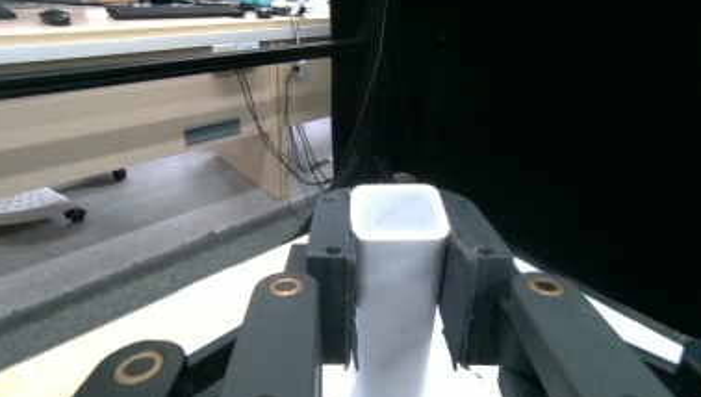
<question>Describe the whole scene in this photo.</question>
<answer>A dark gripper is closed around a tall white object with a rounded square top, above a bright white surface. Behind it on the left are pale desks with computer equipment on top, hanging cables and a grey floor. A black curtain or backdrop fills the right side.</answer>
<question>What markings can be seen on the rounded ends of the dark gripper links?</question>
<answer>Brass-coloured rings</answer>
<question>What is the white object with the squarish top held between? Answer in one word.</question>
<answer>Jaws</answer>
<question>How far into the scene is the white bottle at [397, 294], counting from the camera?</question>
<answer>approximately 9.3 cm</answer>
